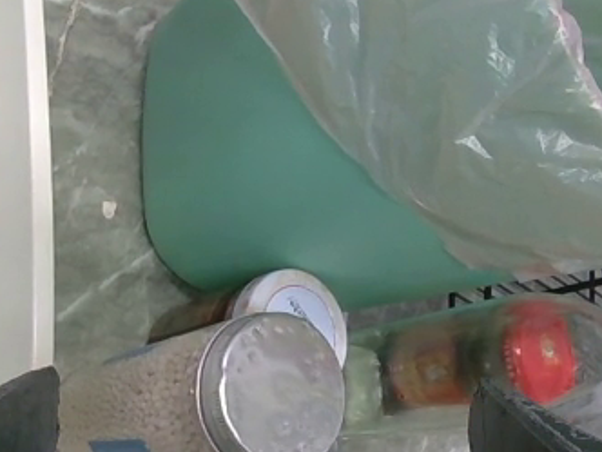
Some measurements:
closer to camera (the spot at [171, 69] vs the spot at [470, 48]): The spot at [470, 48]
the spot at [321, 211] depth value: 12.0 inches
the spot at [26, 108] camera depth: 11.4 inches
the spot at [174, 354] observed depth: 10.2 inches
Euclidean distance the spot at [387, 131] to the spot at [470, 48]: 1.7 inches
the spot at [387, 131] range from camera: 9.5 inches
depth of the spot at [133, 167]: 15.9 inches
